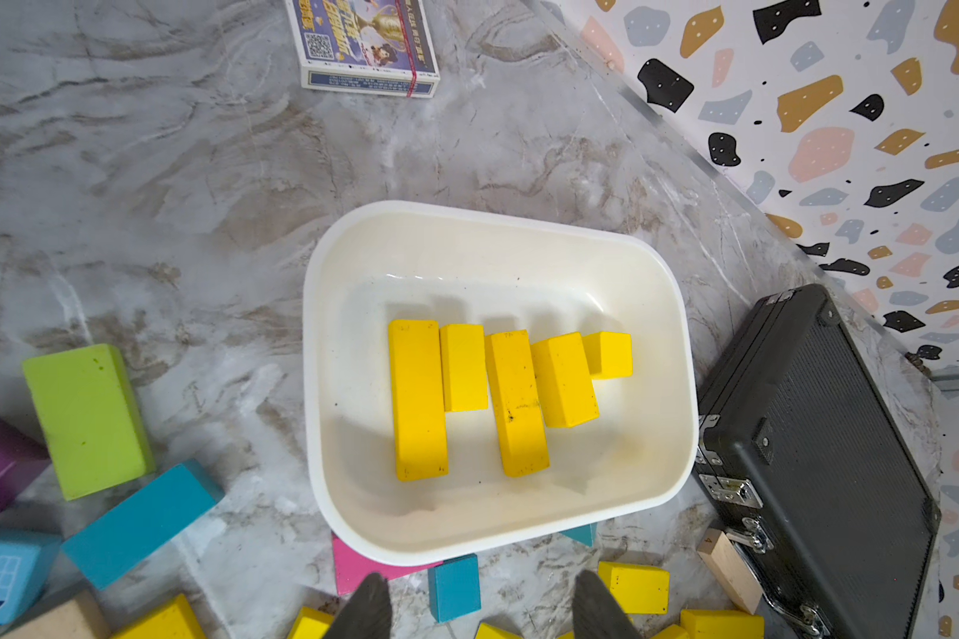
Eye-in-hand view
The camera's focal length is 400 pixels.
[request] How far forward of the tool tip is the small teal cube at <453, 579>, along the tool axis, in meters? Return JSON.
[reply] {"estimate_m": 0.094}
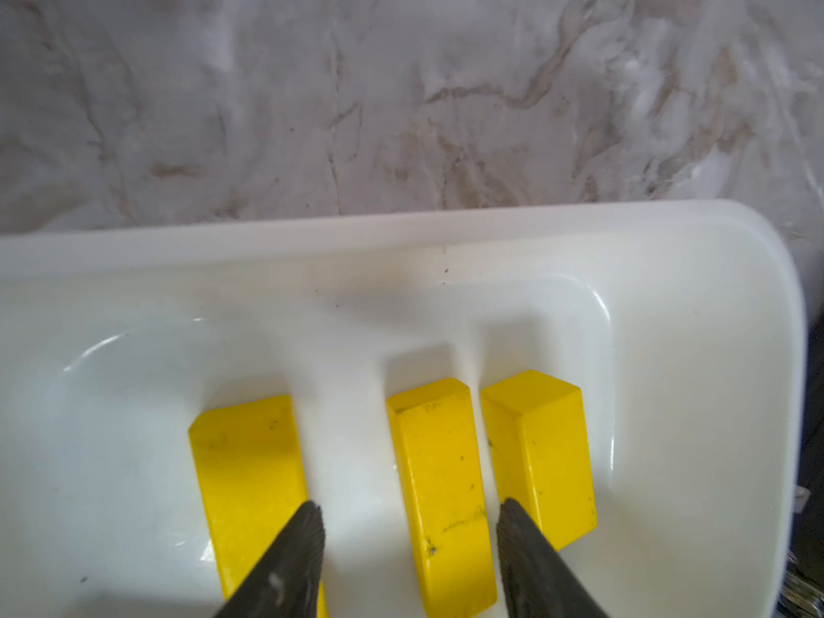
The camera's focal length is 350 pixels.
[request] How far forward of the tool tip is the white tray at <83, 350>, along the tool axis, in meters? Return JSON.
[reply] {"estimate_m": 0.024}
